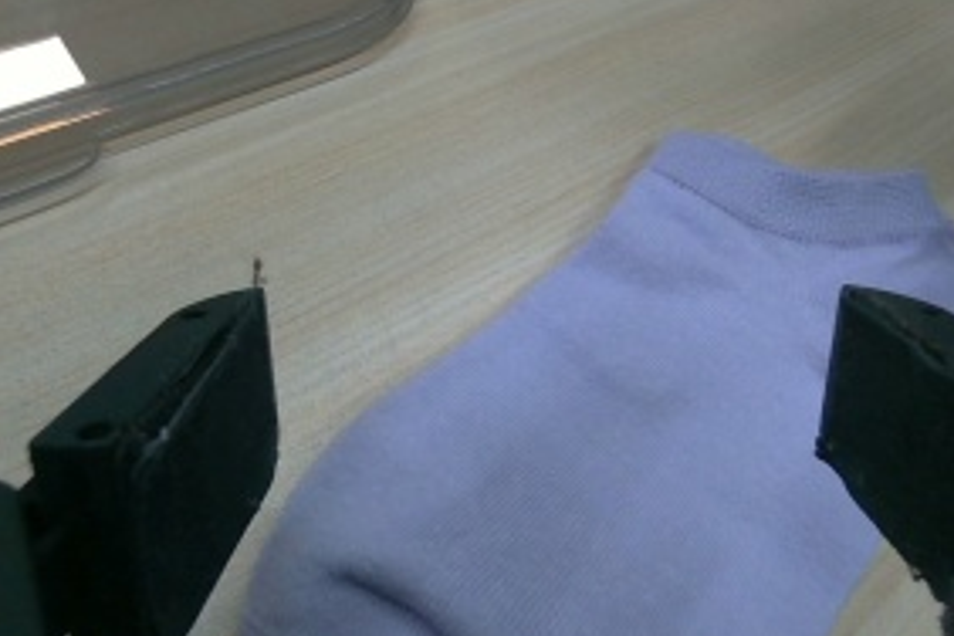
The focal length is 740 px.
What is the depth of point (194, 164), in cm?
15.8
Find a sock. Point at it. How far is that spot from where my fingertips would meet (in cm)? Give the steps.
Where the fingertips would meet: at (556, 323), depth: about 11.4 cm
Sock: at (576, 515), depth: about 13.4 cm
Ahead = object depth - fingertip depth = 13.4 - 11.4 = 2.0 cm
Right of the fingertips: about 0.5 cm
Down from the fingertips: about 3.6 cm
Total distance = sqrt(ahead^2 + right^2 + down^2) = sqrt(2.0^2 + 0.5^2 + 3.6^2) = 4.1 cm
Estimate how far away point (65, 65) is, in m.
0.164
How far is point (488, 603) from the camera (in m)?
0.122
